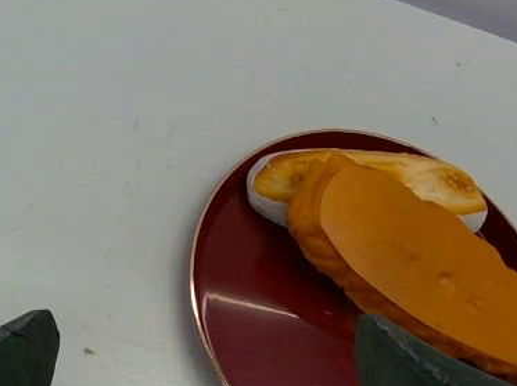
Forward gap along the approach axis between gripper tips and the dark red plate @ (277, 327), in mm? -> 137 mm
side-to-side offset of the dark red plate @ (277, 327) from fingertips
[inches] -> Right 1.8 in
